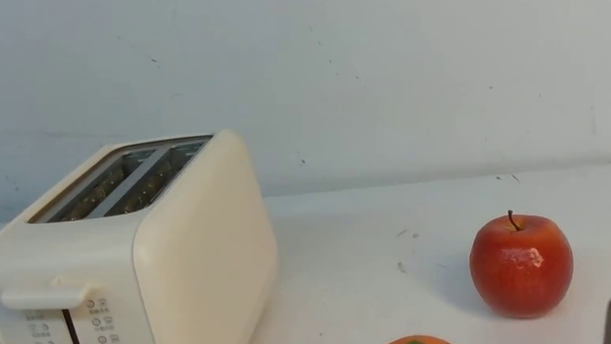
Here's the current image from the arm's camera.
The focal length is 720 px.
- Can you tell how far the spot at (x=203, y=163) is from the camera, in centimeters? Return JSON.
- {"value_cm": 55.6}
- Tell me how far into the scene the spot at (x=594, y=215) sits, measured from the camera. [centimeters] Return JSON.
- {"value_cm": 68.2}
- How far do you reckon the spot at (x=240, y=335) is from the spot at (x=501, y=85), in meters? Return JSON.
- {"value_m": 0.414}
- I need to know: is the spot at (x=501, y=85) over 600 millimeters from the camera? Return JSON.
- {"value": true}
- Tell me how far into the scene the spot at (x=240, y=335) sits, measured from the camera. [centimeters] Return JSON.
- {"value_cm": 56.2}
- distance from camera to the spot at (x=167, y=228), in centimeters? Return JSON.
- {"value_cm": 47.3}
